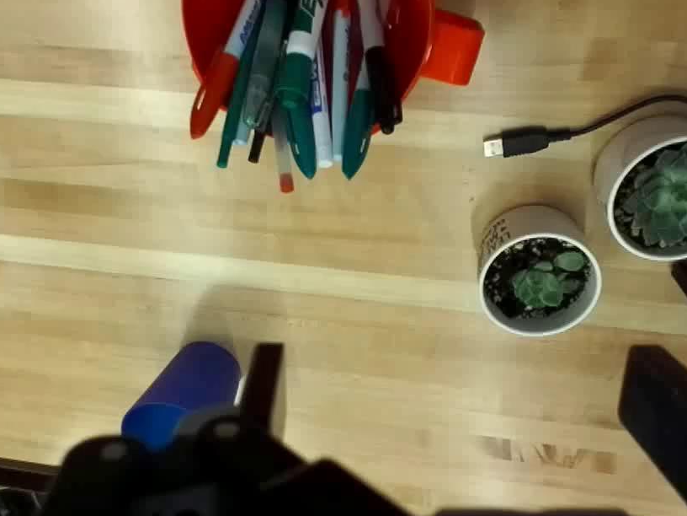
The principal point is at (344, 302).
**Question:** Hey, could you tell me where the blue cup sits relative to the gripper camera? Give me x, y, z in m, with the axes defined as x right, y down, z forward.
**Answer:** (-0.120, 0.072, 0.498)

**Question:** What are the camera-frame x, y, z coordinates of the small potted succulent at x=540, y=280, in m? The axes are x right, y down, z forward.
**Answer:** (0.137, -0.014, 0.425)

